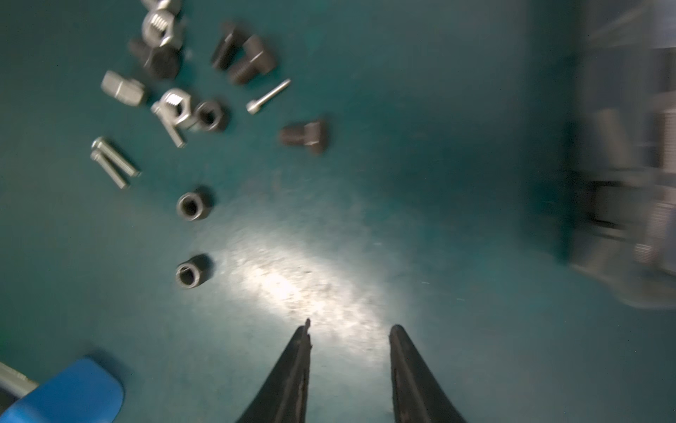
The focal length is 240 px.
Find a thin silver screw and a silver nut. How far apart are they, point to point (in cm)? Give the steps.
Thin silver screw: at (97, 156), depth ≈ 19.9 cm
Silver nut: at (160, 31), depth ≈ 18.2 cm
Offset in the image plane ≈ 10.9 cm
Depth offset = 19.9 - 18.2 = 1.7 cm
Straight-line distance = √(offset in the image plane² + depth offset²) = √(10.9² + 1.7²) = 11.0 cm
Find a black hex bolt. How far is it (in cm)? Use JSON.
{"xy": [259, 62], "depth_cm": 17.0}
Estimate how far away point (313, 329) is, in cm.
19.8
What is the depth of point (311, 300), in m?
0.197
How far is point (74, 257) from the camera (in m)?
0.215
